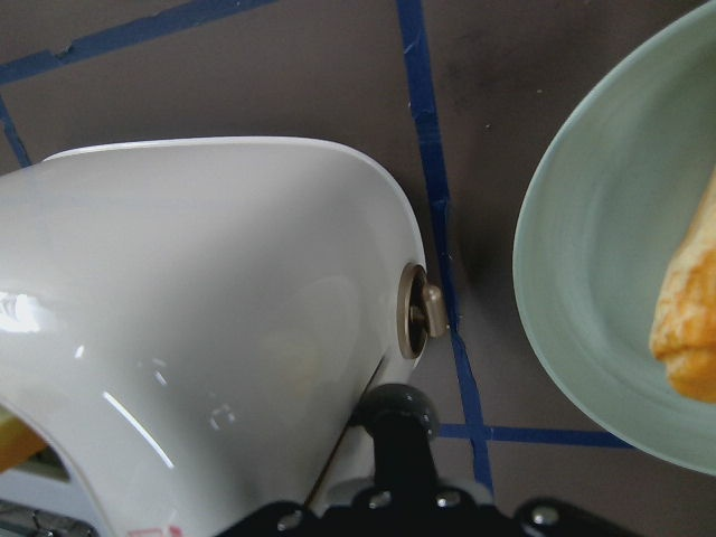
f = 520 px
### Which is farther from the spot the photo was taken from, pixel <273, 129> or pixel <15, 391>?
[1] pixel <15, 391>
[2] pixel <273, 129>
[2] pixel <273, 129>

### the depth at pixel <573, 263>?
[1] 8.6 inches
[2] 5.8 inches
[1] 8.6 inches

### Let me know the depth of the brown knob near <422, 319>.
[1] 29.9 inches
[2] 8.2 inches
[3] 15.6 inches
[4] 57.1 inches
[2] 8.2 inches

